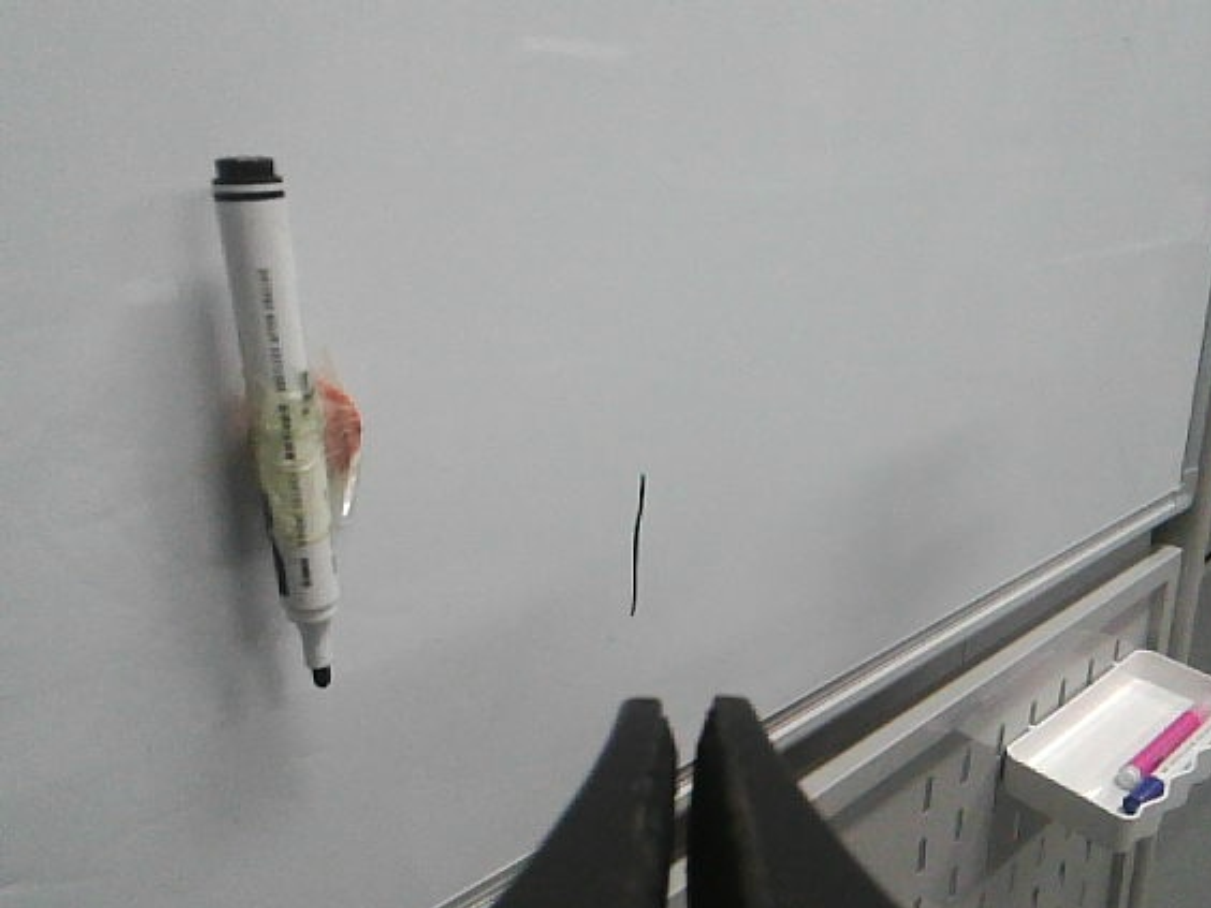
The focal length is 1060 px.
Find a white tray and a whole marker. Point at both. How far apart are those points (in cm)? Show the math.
White tray: pixel (1066, 760), depth: about 69.3 cm
Whole marker: pixel (250, 198), depth: about 24.1 cm
Difference across the image: about 42.5 cm
Depth difference = 69.3 - 24.1 = 45.2 cm
Straight-line distance = sqrt(difference across the image^2 + depth difference^2) = sqrt(42.5^2 + 45.2^2) = 62.0 cm
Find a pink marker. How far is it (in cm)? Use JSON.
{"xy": [1194, 718], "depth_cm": 73.8}
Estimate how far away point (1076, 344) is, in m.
0.60
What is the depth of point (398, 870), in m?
0.34
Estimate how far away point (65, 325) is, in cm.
23.7
